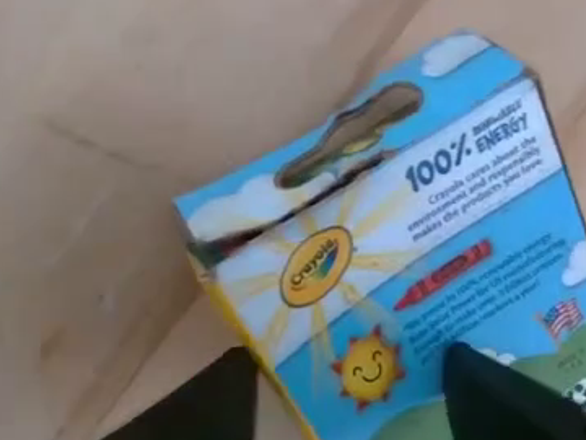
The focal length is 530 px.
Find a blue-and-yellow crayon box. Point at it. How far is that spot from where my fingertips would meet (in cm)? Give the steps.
Where the fingertips would meet: at (354, 372), depth ≈ 11.0 cm
Blue-and-yellow crayon box: at (389, 242), depth ≈ 8.8 cm
Forward = object depth - fingertip depth = 8.8 - 11.0 = -2.2 cm
Right of the fingertips ≈ 0.4 cm
Down from the fingertips ≈ -2.5 cm
Straight-line distance = √(forward² + right² + down²) = √((-2.2)² + 0.4² + (-2.5)²) = 3.4 cm
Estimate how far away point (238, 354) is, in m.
0.100
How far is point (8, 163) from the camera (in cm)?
9.3
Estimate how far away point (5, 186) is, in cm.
9.3
